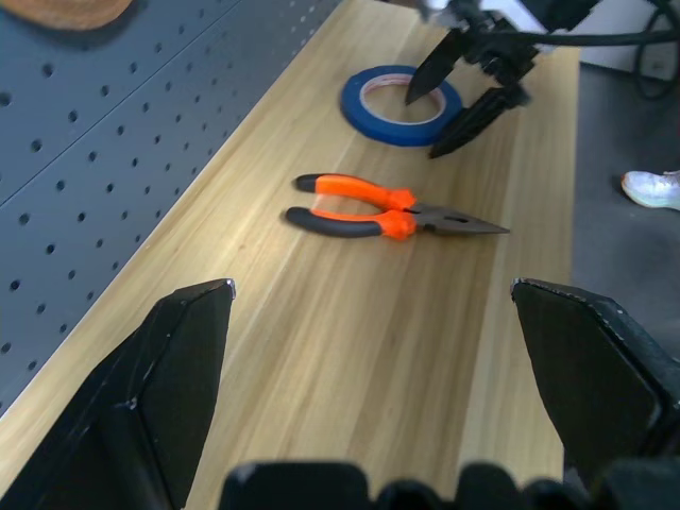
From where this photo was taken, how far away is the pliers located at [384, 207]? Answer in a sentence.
The pliers located at [384, 207] appears at a camera distance of 320 mm.

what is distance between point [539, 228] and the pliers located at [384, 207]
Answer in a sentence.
The straight-line distance between point [539, 228] and the pliers located at [384, 207] is 121 mm.

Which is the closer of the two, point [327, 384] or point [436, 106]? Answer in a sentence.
Between point [327, 384] and point [436, 106], the lens is nearest to point [327, 384].

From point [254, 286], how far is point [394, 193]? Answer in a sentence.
The actual distance between point [254, 286] and point [394, 193] is close to 124 mm.

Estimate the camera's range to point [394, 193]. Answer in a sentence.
In this image, the depth of point [394, 193] is roughly 316 mm.

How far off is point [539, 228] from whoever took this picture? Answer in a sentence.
The estimated depth of point [539, 228] from the camera is 322 mm.

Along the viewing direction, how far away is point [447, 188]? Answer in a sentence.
The estimated depth of point [447, 188] from the camera is 340 mm.

